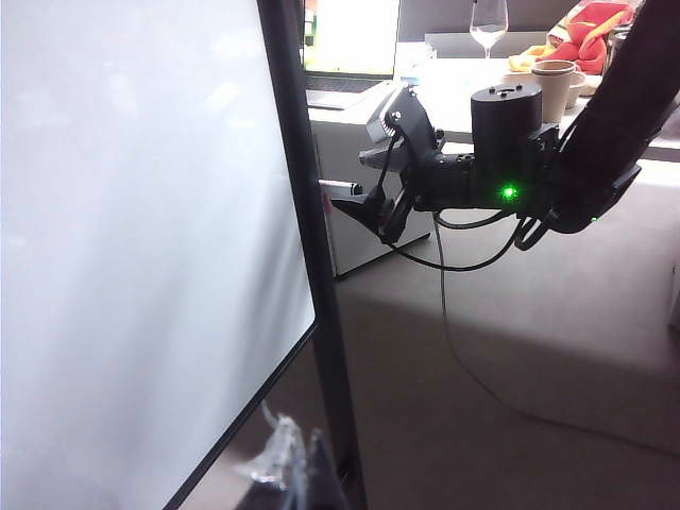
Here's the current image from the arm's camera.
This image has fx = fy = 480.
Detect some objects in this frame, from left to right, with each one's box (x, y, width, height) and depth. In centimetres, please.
- whiteboard: [2, 0, 312, 510], 37.8 cm
- laptop: [303, 0, 97, 109], 131.5 cm
- wine glass: [470, 0, 38, 60], 101.4 cm
- paper cup: [565, 71, 21, 38], 95.3 cm

